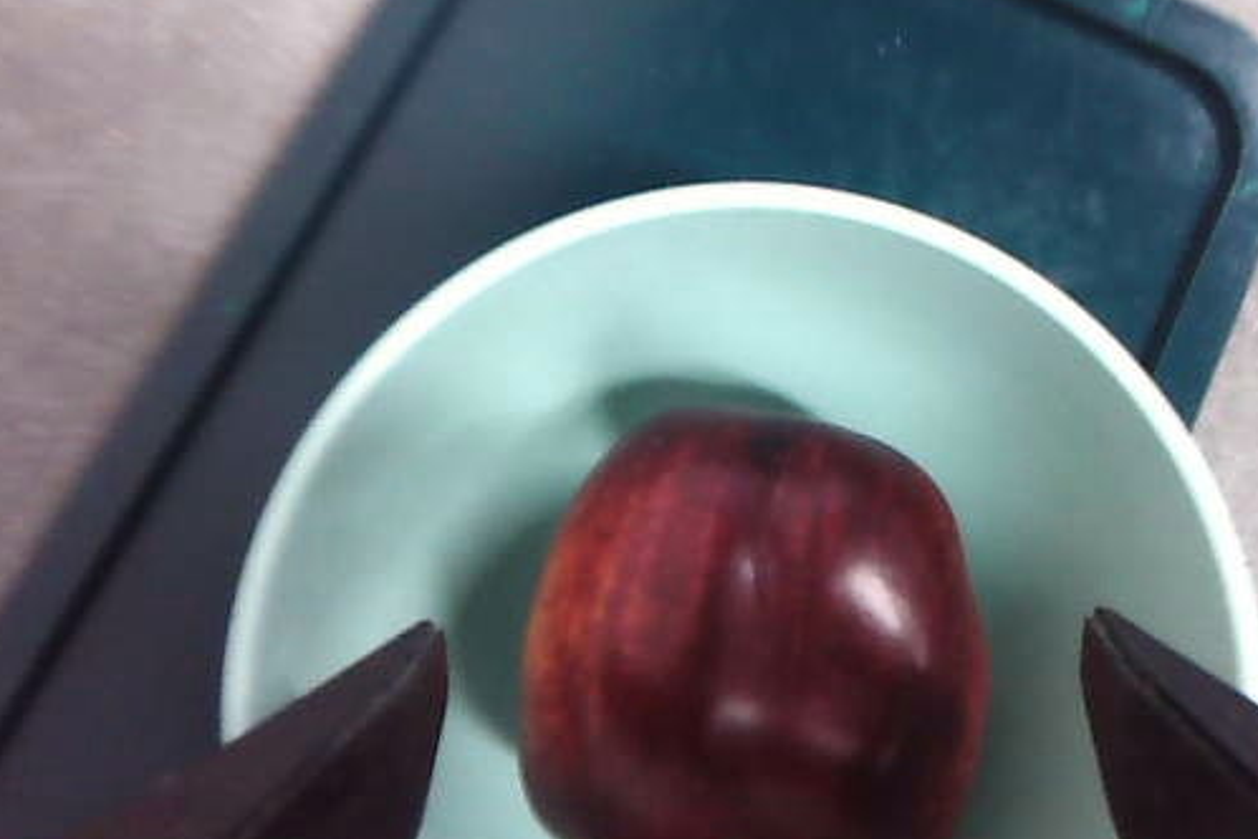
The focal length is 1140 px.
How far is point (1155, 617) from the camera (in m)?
0.156
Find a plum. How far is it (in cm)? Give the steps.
Location: (756, 653)
Opposite edges: (527, 632), (988, 665)
Size in pixels = √((988 - 527)² + (665 - 632)²) = 462 px
Physical size ≈ 6.1 cm
Distance from the camera = focal length × physical size / size in pixels = 1140 × 6.1 / 462 = 15.1 cm
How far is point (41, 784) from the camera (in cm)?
18.3
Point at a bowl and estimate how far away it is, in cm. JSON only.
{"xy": [375, 496], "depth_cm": 15.9}
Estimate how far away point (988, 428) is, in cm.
17.6
